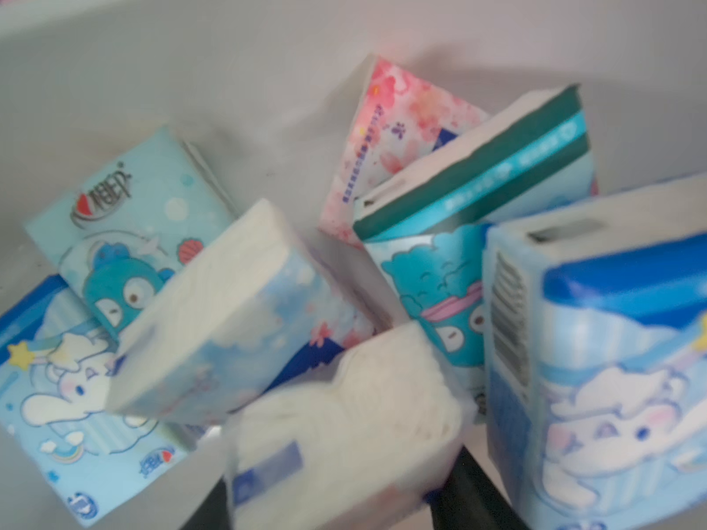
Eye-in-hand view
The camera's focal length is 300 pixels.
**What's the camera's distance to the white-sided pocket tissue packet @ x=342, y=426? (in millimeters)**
about 63 millimeters

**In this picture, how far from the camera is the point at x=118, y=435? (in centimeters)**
about 10.0 centimeters

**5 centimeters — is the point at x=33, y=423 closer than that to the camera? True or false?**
false

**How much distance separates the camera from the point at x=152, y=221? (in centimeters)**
about 9.1 centimeters

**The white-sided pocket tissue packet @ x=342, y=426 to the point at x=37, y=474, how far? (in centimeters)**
about 13.3 centimeters

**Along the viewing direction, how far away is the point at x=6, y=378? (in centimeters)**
about 9.8 centimeters

